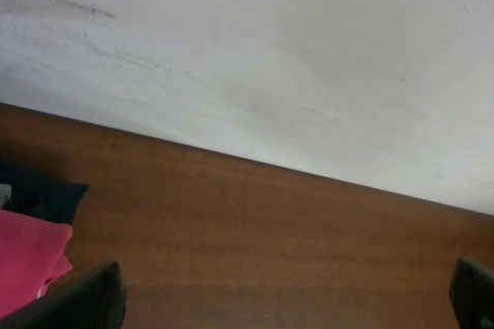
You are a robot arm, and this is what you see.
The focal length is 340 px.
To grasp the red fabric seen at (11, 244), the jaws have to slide left.
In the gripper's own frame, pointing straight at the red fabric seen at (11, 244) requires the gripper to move down.
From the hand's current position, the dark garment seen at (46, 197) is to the left.
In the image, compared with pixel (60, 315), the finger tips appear higher.
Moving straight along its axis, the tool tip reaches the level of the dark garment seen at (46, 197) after 16 cm.
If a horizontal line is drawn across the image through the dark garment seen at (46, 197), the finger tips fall below it.
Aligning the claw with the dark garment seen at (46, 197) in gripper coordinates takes 20 cm left and 7 cm down.
